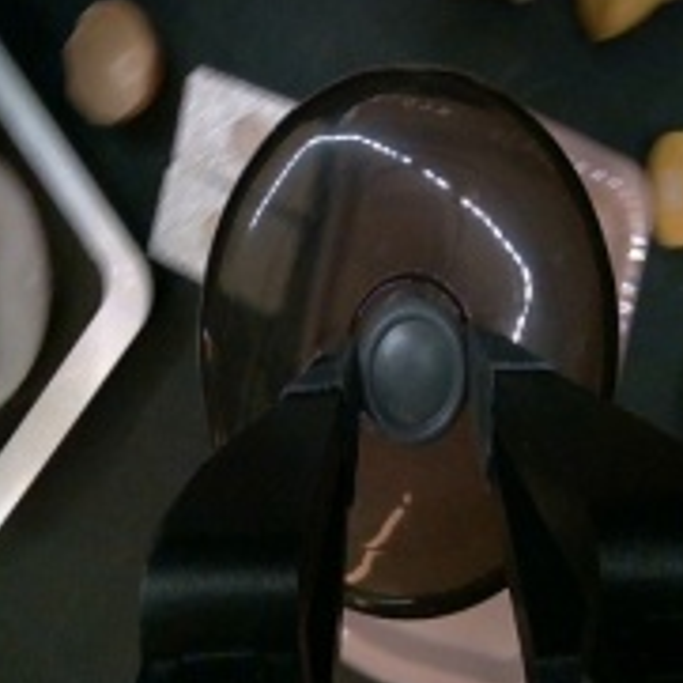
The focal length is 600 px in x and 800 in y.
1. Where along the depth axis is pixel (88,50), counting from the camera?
I'd say 0.300 m.
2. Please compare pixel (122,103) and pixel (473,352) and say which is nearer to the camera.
Pixel (473,352) is closer.
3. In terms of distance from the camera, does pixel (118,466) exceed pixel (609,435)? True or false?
true
